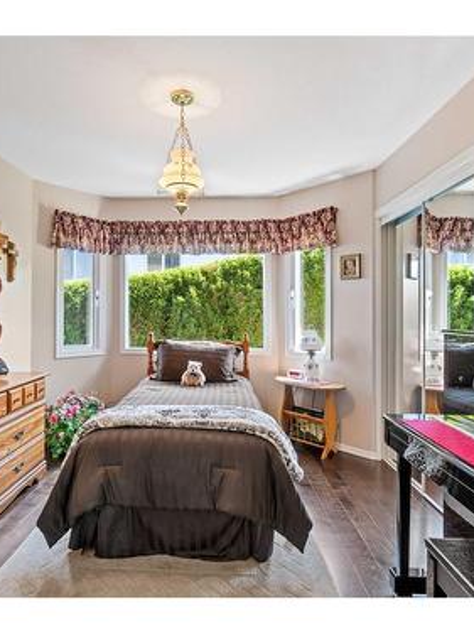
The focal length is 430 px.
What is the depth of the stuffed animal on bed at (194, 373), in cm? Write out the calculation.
Edges: (193, 360), (193, 387)
True size ≈ 23.7 cm
Size in pixels = 387 − 360 = 27 px
Distance from the camera = focal length × true size ÷ size in pixels = 430 × 23.7 ÷ 27 = 377.4 cm
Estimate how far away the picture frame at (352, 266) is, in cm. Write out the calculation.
Edges: (350, 253), (350, 280)
True size ≈ 24.7 cm
Size in pixels = 280 − 253 = 27 px
Distance from the camera = focal length × true size ÷ size in pixels = 430 × 24.7 ÷ 27 = 393.4 cm
